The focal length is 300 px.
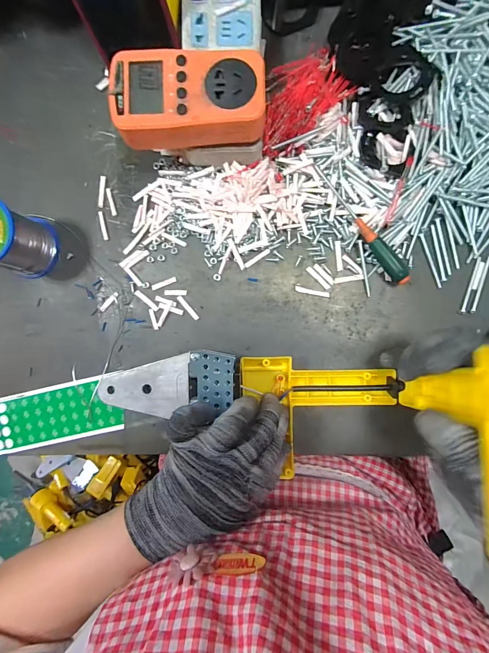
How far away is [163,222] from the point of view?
319mm

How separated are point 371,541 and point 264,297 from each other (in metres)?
0.23

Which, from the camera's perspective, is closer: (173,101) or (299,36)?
(173,101)

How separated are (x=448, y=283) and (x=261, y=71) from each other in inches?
10.13

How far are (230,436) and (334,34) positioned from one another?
39.5 centimetres

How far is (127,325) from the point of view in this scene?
32.2cm

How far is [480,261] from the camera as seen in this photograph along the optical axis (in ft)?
0.97

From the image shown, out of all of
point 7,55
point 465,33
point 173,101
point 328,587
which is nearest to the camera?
point 328,587

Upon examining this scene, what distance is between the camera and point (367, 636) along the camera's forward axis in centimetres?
18.2

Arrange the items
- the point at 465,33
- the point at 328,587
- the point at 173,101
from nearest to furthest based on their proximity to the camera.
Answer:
the point at 328,587 < the point at 173,101 < the point at 465,33

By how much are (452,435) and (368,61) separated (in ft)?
1.14

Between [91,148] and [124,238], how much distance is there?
0.360 feet

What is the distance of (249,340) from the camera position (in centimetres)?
31.4

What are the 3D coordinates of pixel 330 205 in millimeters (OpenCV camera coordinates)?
(87, -122, 304)

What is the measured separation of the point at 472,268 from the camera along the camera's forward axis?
0.976ft

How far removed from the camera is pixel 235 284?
31.5 centimetres

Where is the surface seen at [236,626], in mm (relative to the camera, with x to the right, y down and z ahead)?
(-5, 189, 189)

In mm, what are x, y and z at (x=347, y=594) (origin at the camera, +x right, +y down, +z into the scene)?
(69, 180, 202)

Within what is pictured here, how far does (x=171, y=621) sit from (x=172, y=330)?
8.89 inches

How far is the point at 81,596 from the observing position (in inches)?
9.92

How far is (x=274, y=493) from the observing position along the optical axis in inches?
10.89

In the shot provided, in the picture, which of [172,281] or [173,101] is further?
[172,281]

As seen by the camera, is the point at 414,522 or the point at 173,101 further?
the point at 414,522
